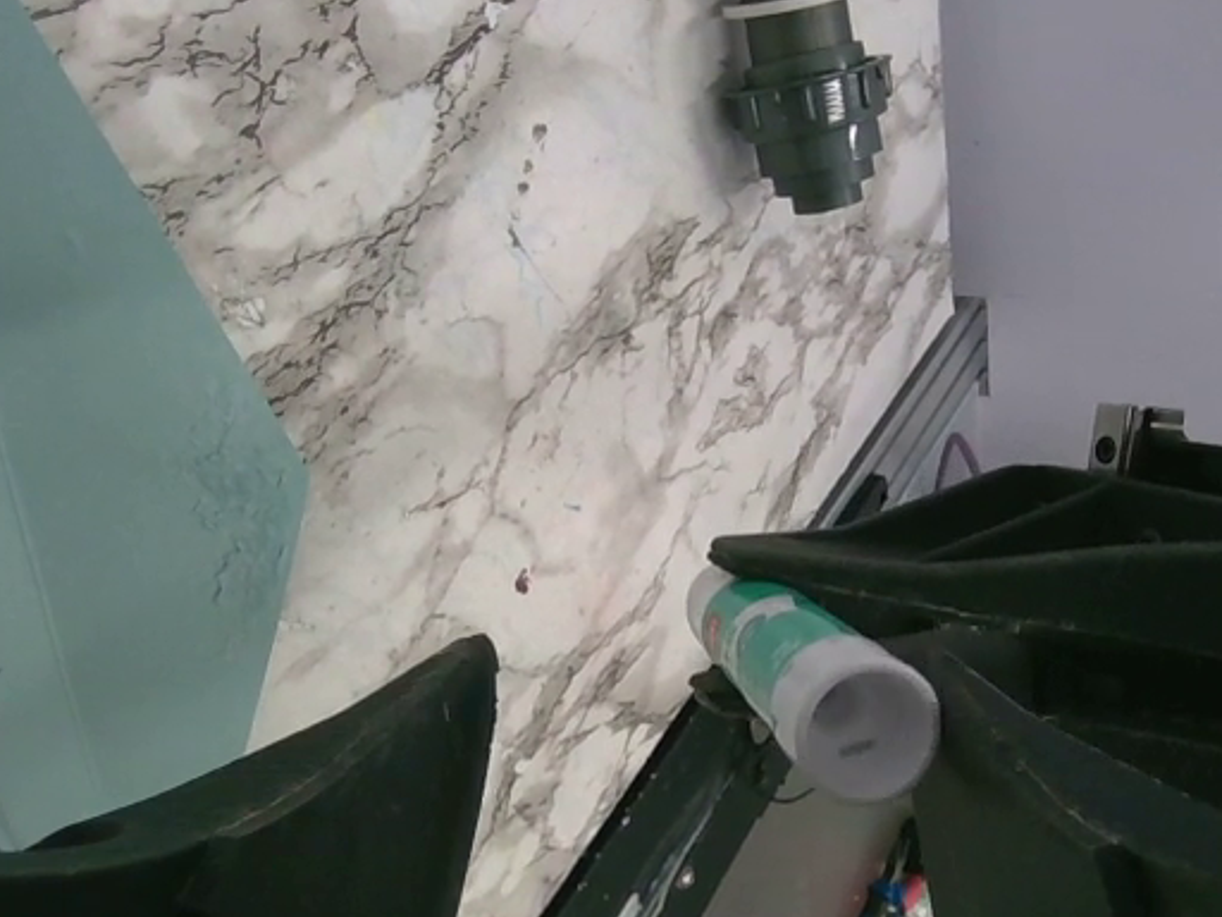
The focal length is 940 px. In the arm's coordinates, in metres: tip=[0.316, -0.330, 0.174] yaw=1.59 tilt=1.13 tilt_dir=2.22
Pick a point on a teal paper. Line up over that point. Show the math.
Teal paper: at (134, 471)
Going straight down, the gripper lands at: (146, 518)
Error right in the picture ≈ -0.001 m
Error up in the picture ≈ 0.012 m
Picture right, in the arm's axes = (cos(yaw), sin(yaw)) = (cos(1.59), sin(1.59)) = (-0.019, 1.000)
Picture up, in the arm's axes = (-sin(yaw), cos(yaw)) = (-1.000, -0.019)
Move = error right · picture right + error up · picture up = -0.001 · (-0.019, 1.000) + 0.012 · (-1.000, -0.019) = (-0.012, -0.001) m
New position = tip + move = (0.316, -0.330) + (-0.012, -0.001) = (0.304, -0.331) m
Length of the move = √((-0.012)² + (-0.001)²) = 0.012 m
Lined up before moving (within 0.02 m)? 0.012 < 0.02, so yes
